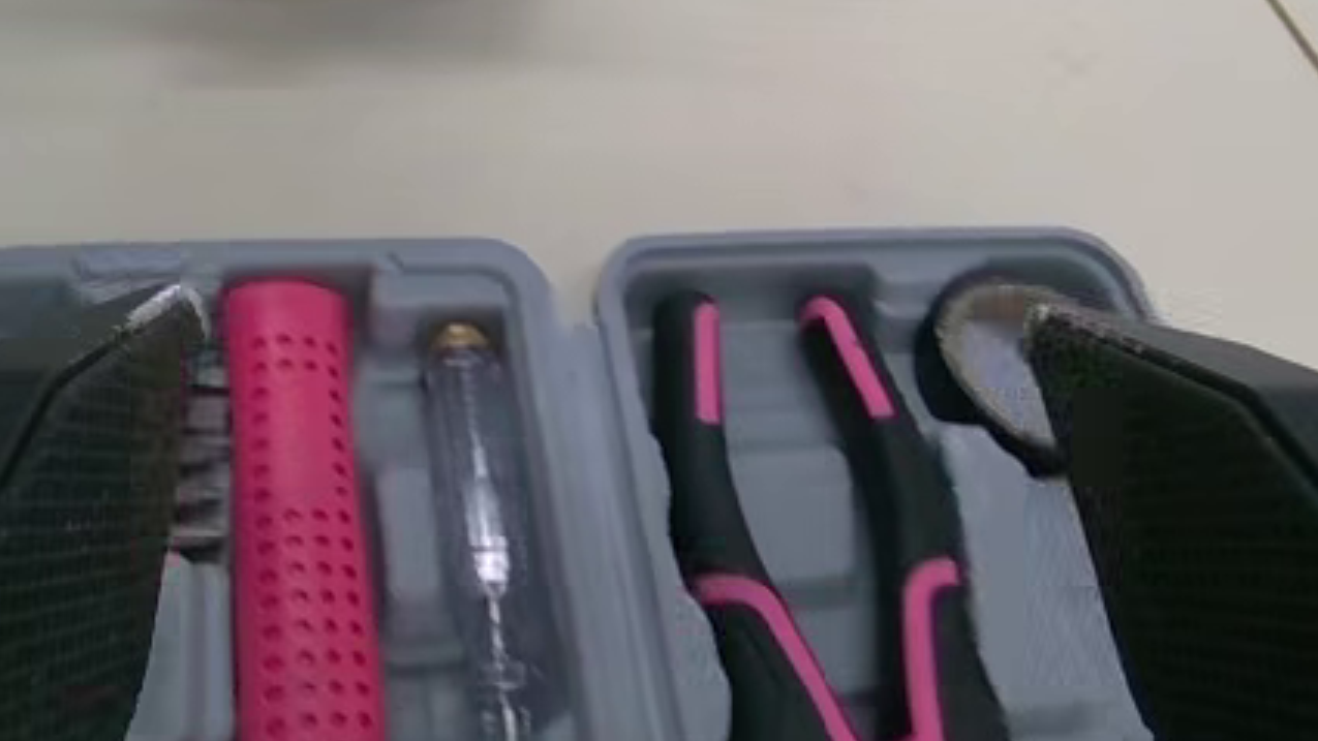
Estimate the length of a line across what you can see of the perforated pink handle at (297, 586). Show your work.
Physical span ≈ 2.1 cm
Opposite edges: (233, 590), (369, 582)
Span in the image = √((369 - 233)² + (590 - 582)²) = 136 px
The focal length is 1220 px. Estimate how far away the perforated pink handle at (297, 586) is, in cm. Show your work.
Depth = focal length × physical span / span in the image = 1220 × 2.1 / 136 = 18.8 cm
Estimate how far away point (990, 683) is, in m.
0.203
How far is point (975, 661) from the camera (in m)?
0.201
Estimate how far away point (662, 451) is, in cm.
21.8
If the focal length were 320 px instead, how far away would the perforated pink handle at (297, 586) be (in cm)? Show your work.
Depth = focal length × physical span / span in the image = 320 × 2.1 / 136 = 4.9 cm
